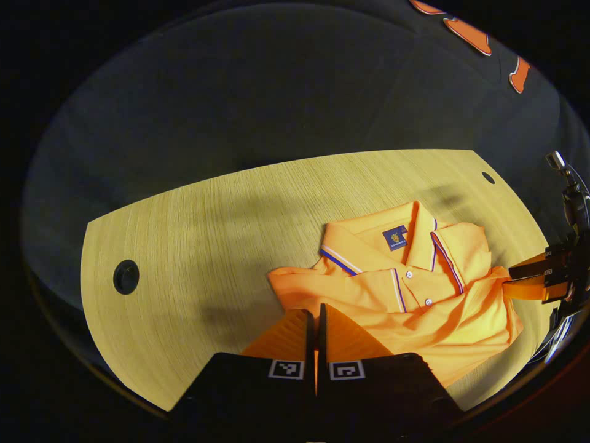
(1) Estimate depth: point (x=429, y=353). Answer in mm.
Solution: I'd estimate 142 millimeters.
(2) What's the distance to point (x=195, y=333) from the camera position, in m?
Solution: Roughly 0.180 meters from the viewpoint.
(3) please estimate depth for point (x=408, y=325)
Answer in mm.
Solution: 168 millimeters from the camera.
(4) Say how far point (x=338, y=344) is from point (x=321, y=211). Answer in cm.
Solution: Somewhere around 21.7 centimeters.
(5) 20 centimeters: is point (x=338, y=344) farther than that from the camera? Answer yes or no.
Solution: no
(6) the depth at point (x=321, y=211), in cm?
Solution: Looks like 27.9 centimeters.
